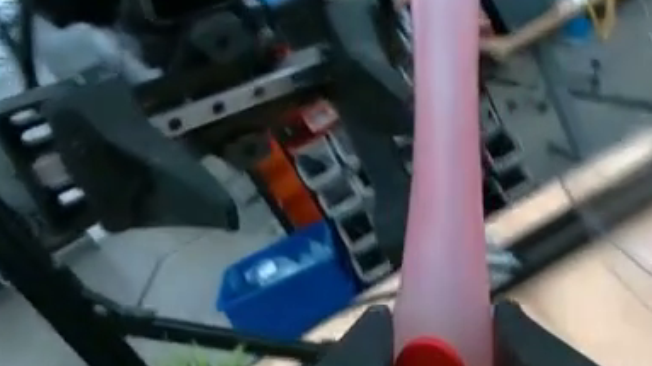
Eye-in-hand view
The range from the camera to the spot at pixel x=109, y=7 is 0.28 meters.
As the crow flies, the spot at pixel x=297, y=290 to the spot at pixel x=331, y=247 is 0.23 meters.
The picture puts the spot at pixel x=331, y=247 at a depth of 2.30 meters.
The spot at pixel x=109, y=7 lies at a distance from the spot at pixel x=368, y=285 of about 2.16 meters.
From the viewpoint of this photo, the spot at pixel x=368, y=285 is 2.36 meters away.
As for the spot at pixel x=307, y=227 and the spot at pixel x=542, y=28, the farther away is the spot at pixel x=307, y=227.
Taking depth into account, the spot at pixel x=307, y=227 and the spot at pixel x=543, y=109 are 1.99 meters apart.
